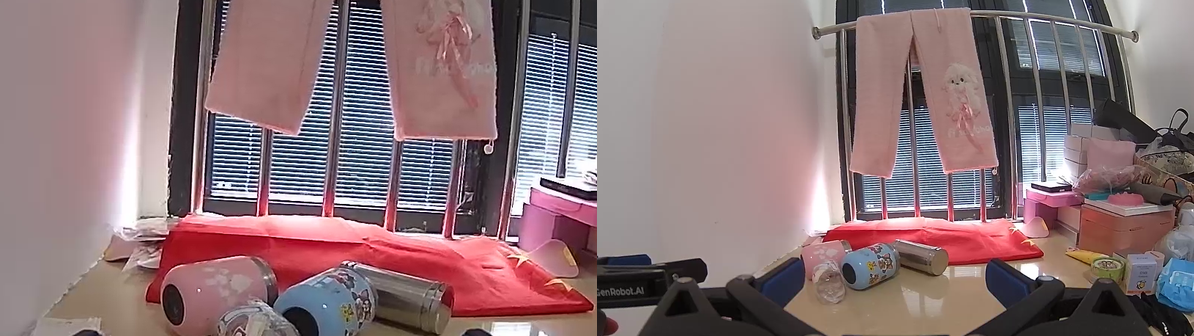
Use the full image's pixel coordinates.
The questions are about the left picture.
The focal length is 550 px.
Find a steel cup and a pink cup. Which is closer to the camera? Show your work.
Steel cup: pixel (407, 297), depth ≈ 63.3 cm
Pink cup: pixel (212, 294), depth ≈ 56.2 cm
Comparison: 56.2 < 63.3
Answer: pink cup
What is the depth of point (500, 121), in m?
1.116
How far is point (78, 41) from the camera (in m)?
0.667
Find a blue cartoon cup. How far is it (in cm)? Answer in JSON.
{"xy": [327, 312], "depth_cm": 52.4}
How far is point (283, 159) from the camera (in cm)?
110.8
